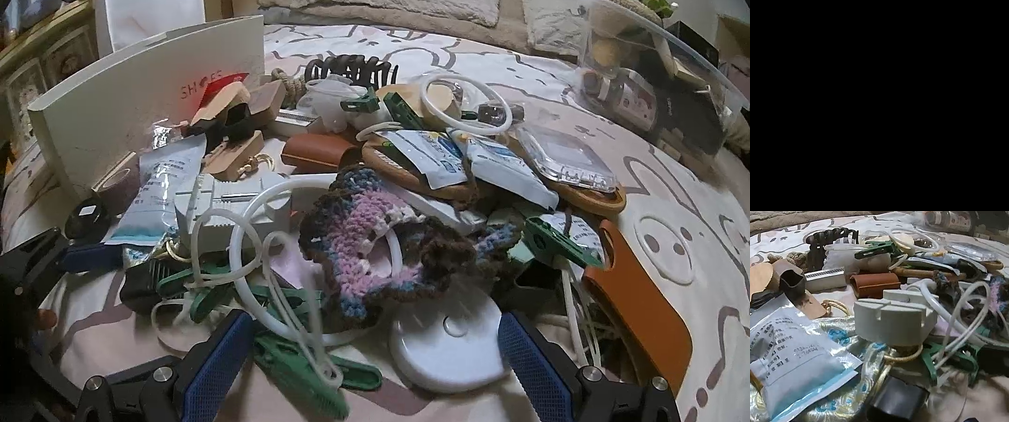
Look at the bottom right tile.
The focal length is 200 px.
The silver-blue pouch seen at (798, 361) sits 11cm from the camera.
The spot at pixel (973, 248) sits 29cm from the camera.
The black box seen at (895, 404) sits 9cm from the camera.
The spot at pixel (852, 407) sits 9cm from the camera.
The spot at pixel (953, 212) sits 54cm from the camera.
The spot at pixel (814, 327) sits 14cm from the camera.
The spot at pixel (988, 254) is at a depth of 28cm.
